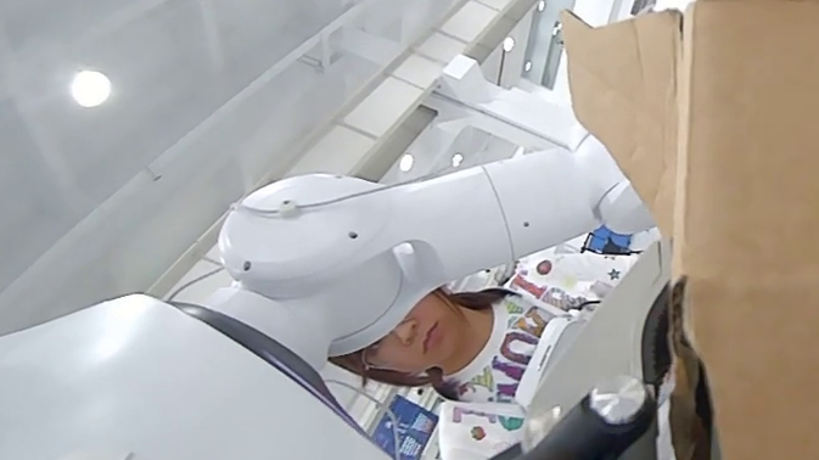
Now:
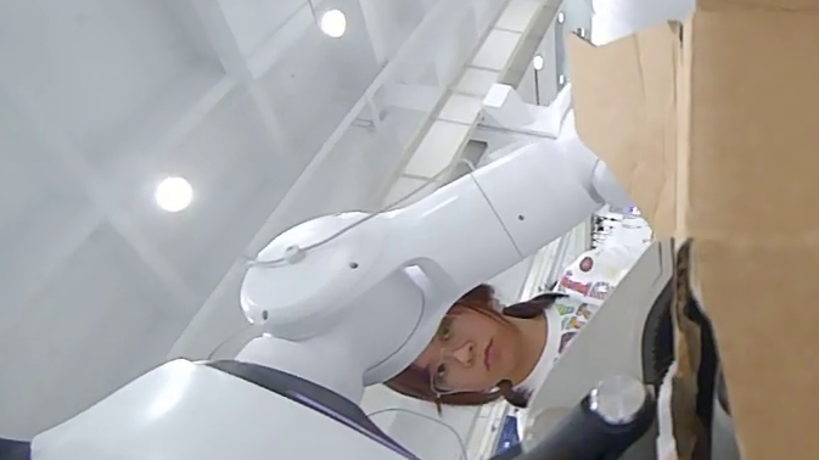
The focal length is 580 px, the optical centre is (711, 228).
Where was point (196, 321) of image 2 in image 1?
[81, 227]
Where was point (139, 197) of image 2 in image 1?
[52, 84]
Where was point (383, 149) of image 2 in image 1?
[326, 92]
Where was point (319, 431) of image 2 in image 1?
[292, 401]
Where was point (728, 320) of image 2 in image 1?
moved
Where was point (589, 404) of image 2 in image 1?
on the gripper
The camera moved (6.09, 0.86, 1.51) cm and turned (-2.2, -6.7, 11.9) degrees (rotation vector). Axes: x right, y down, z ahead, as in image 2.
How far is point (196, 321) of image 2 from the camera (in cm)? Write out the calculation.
Same point in image 1: (81, 227)
Lens distortion: too large to triangulate
Estimated depth: about 369.5 cm
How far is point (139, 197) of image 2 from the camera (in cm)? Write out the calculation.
Same point in image 1: (52, 84)
Lens distortion: too large to triangulate
Estimated depth: about 345.1 cm
